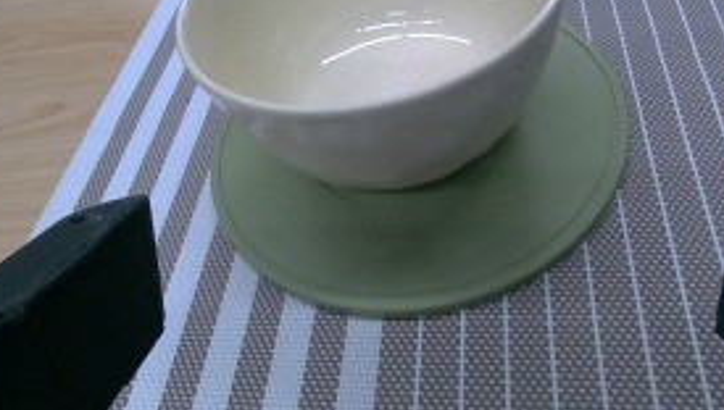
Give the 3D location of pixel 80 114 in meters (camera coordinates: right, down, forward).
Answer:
(-0.136, -0.044, 0.282)

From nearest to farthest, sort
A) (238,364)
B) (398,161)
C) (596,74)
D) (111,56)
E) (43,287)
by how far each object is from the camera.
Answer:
(43,287)
(398,161)
(238,364)
(596,74)
(111,56)

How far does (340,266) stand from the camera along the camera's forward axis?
0.624 ft

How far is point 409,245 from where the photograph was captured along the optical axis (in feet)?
0.620

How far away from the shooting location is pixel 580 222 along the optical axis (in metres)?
0.179

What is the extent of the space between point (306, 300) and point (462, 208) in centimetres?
6.0

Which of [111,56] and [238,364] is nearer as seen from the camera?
[238,364]

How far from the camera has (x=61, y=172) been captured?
260 millimetres

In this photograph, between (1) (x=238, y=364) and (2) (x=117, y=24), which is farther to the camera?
(2) (x=117, y=24)

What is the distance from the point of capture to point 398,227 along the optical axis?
19.4 cm

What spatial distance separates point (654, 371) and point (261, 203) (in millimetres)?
139

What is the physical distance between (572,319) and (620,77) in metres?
0.104

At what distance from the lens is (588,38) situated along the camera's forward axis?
0.764 feet

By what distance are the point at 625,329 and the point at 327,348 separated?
0.088 metres

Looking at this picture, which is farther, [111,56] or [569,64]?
[111,56]

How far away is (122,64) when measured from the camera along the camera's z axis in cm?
30.0

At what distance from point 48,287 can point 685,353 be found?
0.155m

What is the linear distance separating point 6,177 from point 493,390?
234mm

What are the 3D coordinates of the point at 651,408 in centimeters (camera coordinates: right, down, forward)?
(7.6, 5.4, 14.8)

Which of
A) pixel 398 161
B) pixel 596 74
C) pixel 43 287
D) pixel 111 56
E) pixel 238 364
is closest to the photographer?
pixel 43 287

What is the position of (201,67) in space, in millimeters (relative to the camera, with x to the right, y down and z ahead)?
(-48, -41, 172)

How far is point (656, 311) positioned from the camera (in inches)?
6.39

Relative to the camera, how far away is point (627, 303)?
0.166m
